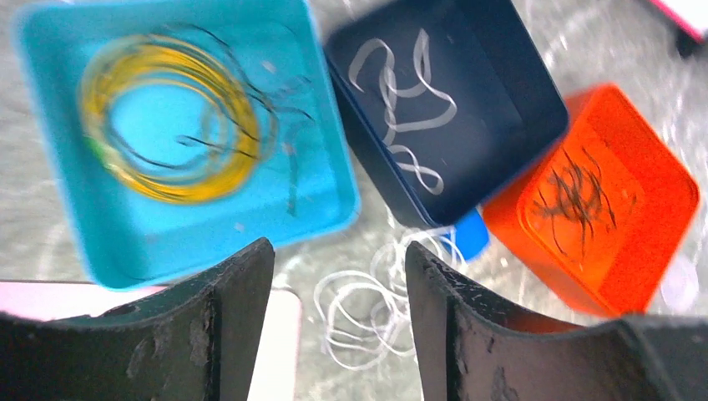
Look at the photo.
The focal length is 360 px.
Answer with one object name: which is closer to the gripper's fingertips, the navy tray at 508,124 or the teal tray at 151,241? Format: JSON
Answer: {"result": "teal tray"}
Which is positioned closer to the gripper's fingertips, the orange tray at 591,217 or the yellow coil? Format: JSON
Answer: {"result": "yellow coil"}
